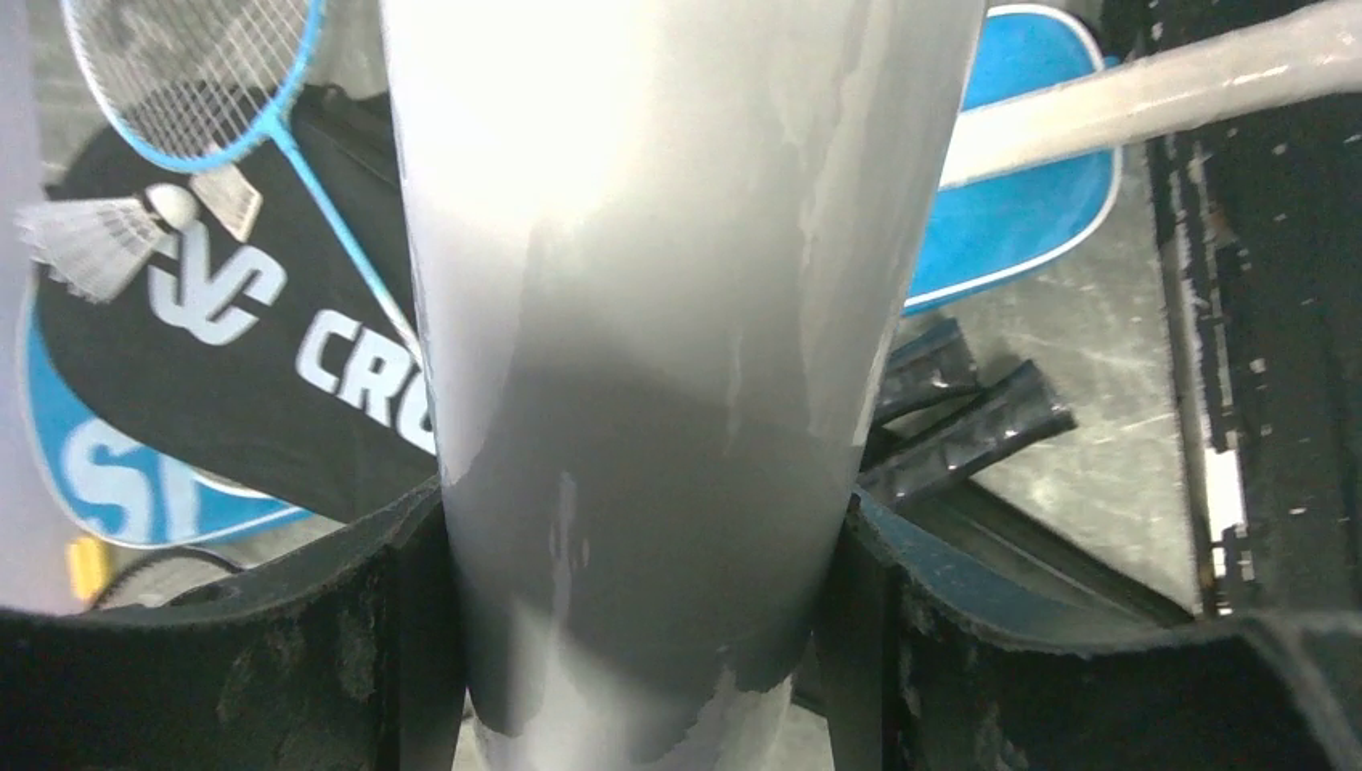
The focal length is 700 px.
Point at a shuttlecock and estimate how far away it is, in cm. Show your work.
Location: (92, 240)
Endpoints: (104, 199), (119, 291)
Apparent size = √((119 − 104)² + (291 − 199)²) = 93 px
Actual size ≈ 5.4 cm
Distance from the camera = focal length × actual size ÷ apparent size = 700 × 5.4 ÷ 93 = 40.6 cm
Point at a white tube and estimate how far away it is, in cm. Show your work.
Location: (1279, 63)
Endpoints: (1143, 59), (1161, 134)
Apparent size = √((1161 − 1143)² + (134 − 59)²) = 77 px
Actual size ≈ 2.5 cm
Distance from the camera = focal length × actual size ÷ apparent size = 700 × 2.5 ÷ 77 = 22.7 cm
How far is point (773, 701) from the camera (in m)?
0.108
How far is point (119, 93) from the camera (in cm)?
42.9
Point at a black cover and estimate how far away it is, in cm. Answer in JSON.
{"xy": [214, 402], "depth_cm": 41.6}
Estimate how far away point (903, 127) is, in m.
0.062
